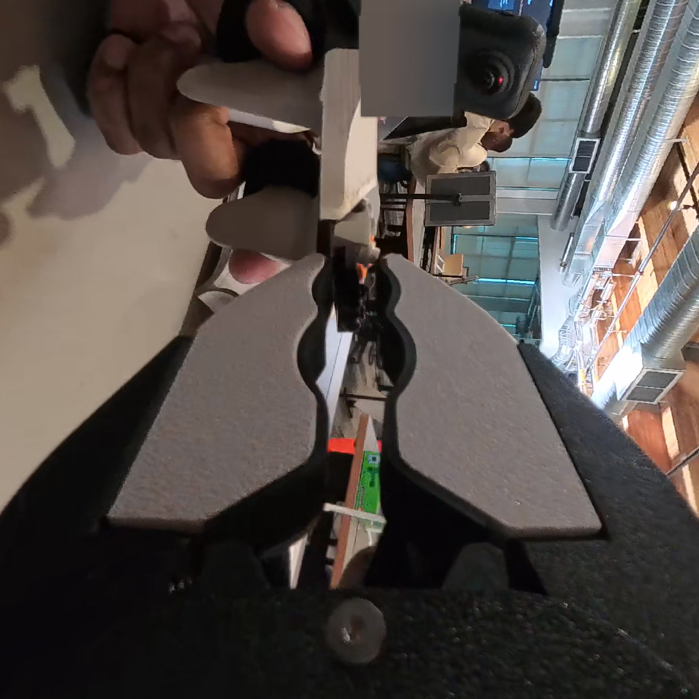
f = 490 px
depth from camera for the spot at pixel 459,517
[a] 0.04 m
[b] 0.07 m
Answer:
[b] 0.07 m
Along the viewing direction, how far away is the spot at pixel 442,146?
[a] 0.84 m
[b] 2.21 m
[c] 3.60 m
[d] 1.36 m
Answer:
[b] 2.21 m
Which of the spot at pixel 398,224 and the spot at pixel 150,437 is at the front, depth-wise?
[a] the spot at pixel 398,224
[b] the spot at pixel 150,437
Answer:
[b] the spot at pixel 150,437
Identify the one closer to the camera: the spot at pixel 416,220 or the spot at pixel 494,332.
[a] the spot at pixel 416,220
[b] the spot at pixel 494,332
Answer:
[b] the spot at pixel 494,332
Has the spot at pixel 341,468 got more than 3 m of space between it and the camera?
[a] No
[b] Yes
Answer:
[a] No
